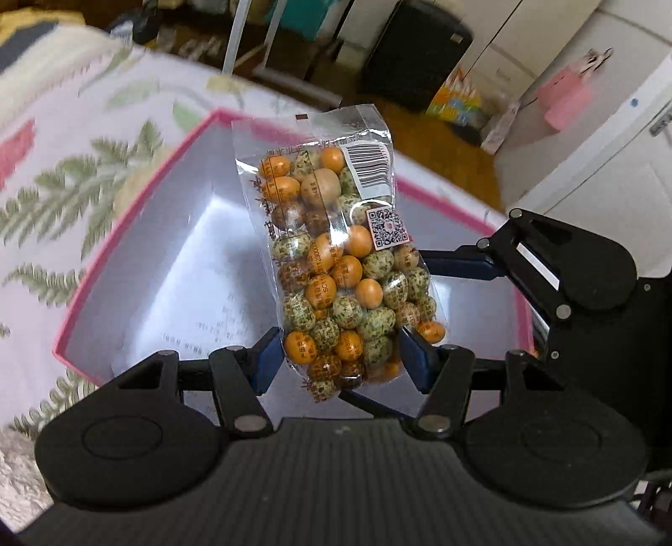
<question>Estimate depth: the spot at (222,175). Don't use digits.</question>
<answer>Ten inches</answer>
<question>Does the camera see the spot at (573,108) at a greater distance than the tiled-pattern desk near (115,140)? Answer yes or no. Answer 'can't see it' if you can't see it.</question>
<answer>can't see it</answer>
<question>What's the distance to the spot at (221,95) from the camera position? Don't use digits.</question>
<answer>Fourteen inches</answer>
